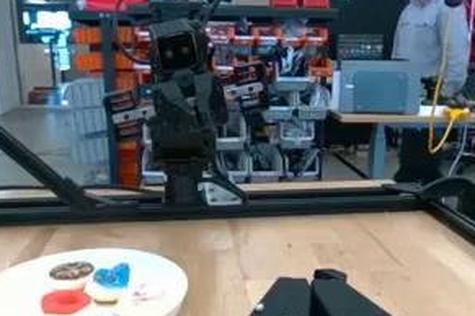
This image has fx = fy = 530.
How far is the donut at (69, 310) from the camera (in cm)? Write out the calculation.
Real size ≈ 4.4 cm
Opposite edges: (43, 313), (95, 309)
Size in pixels = √((95 − 43)² + (313 − 309)²) = 52 px
Depth = focal length × real size / size in pixels = 530 × 4.4 / 52 = 44.8 cm
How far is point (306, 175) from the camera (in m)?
2.208
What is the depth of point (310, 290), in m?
0.094
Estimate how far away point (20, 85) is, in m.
4.603
